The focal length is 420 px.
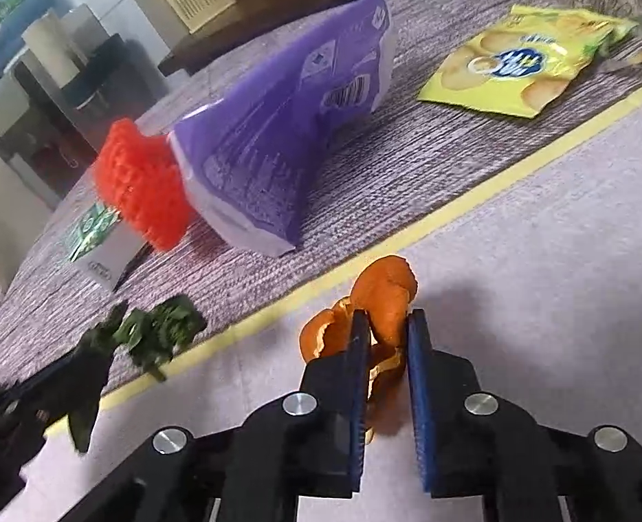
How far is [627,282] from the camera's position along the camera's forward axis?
0.133 metres

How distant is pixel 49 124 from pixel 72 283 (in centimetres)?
65.5

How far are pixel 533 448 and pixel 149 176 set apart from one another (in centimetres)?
22.1

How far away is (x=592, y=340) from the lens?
13.2cm

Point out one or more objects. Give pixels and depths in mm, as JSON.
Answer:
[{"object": "peel", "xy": [386, 284], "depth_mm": 134}, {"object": "leaf", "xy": [159, 329], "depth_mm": 162}]

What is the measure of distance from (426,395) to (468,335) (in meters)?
0.084

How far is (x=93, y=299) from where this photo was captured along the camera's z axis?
0.338 m

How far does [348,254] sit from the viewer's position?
21.8cm

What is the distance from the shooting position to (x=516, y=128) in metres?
0.204

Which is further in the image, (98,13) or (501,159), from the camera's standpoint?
(98,13)

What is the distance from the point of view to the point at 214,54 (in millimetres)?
834

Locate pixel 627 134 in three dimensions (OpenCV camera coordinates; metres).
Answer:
(0.152, -0.061, 0.163)

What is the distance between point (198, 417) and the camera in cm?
21.0

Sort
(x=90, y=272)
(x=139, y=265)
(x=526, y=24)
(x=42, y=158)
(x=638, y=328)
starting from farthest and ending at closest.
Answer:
(x=42, y=158)
(x=139, y=265)
(x=90, y=272)
(x=526, y=24)
(x=638, y=328)

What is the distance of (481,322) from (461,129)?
12.1 cm

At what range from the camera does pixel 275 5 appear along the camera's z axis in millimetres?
661

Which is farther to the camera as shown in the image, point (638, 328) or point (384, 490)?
point (384, 490)

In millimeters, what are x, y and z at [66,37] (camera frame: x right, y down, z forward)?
(-582, -456, 706)
